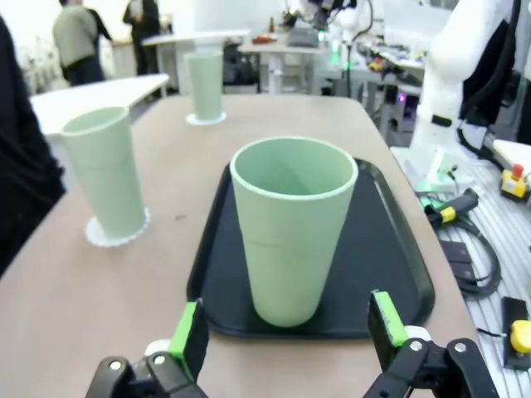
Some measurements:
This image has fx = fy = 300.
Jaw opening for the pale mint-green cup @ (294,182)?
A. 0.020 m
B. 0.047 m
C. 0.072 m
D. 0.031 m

C. 0.072 m

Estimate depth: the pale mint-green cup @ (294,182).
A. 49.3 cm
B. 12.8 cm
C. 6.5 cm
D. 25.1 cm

D. 25.1 cm

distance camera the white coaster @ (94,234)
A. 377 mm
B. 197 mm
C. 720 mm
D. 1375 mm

A. 377 mm

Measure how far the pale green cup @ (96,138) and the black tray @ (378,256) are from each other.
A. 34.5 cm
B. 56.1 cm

A. 34.5 cm

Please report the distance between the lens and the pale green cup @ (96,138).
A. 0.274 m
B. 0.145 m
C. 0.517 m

A. 0.274 m

